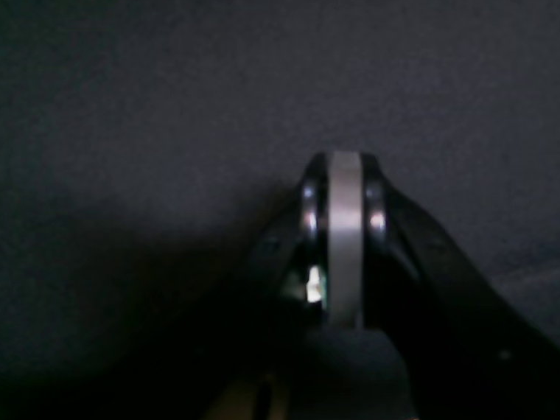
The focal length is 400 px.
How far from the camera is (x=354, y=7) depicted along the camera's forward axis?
0.516 ft

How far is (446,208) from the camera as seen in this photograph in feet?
0.533

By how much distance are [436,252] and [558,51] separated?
139 millimetres

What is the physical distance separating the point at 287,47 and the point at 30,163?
4.22 inches

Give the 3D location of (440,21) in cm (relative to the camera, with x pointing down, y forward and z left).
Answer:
(-7.7, 15.5, -6.5)

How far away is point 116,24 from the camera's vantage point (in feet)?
0.538

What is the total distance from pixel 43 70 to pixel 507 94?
18.1 cm

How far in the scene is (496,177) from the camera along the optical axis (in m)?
0.160

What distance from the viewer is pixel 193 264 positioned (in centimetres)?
17.1

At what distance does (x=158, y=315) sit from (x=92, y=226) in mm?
43

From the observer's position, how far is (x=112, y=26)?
16.4 centimetres

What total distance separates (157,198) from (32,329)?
72mm

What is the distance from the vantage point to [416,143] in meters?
0.161

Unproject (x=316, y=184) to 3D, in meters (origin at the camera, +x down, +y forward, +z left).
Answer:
(-0.006, 0.100, -0.009)

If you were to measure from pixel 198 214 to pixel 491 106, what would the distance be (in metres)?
0.129

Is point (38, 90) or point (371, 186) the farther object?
point (38, 90)

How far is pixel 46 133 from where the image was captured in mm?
170

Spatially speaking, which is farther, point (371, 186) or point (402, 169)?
point (402, 169)

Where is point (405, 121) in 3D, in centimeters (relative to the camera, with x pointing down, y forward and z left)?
(-3.6, 16.0, -5.2)

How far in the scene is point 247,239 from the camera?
0.169 meters

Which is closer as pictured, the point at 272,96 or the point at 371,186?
the point at 371,186
